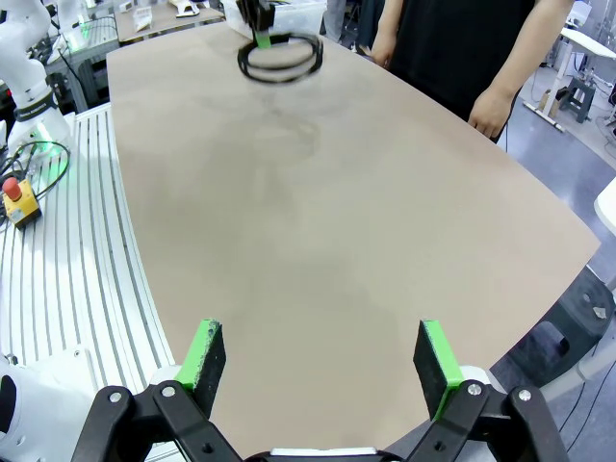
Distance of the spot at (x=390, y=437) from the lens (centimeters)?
26.3 centimeters
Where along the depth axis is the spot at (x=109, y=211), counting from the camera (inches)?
24.4 inches
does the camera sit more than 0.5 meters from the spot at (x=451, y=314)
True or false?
False
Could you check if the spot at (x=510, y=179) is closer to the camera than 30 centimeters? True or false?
False
